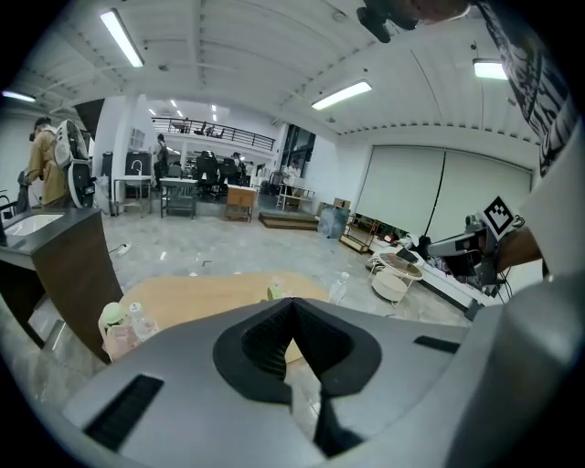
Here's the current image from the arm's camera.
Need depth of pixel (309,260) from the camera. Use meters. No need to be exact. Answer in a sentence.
Seen from the camera, pixel (309,260) lies at a depth of 2.06 meters.
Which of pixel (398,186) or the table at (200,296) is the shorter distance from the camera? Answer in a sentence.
Of the table at (200,296) and pixel (398,186), the one nearer the lens is the table at (200,296).
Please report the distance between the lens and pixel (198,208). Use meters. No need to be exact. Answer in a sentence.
From where the picture was taken, pixel (198,208) is about 2.80 meters away.
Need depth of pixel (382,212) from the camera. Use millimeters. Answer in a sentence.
Pixel (382,212) sits 2875 millimeters from the camera.
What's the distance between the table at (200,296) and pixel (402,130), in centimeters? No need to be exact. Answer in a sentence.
The actual distance between the table at (200,296) and pixel (402,130) is close to 401 centimeters.
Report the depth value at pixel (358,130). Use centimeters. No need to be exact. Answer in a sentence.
The distance between the lens and pixel (358,130) is 289 centimeters.
